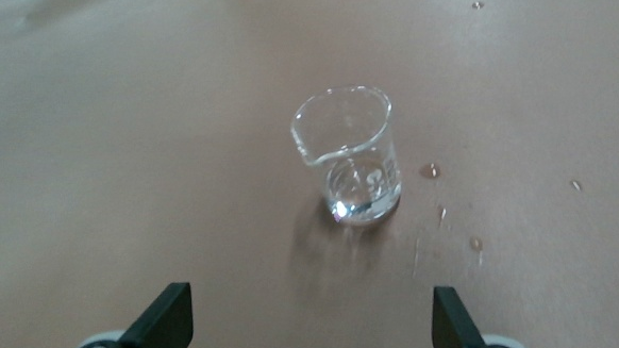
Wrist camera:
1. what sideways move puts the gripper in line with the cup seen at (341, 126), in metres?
My estimate is 0.011 m to the right.
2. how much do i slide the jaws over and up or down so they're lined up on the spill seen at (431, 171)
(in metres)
Move 0.062 m to the right and 0.036 m up.
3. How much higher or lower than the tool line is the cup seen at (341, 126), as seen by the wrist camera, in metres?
0.059 m up.
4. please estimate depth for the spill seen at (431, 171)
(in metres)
Maybe 0.234 m.
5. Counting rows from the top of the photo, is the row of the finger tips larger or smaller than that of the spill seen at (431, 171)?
The row number is larger for the finger tips.
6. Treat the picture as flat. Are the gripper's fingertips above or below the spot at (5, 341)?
In the picture, the gripper's fingertips are above the spot at (5, 341).
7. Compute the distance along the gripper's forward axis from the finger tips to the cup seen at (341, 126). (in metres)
The cup seen at (341, 126): 0.119 m.
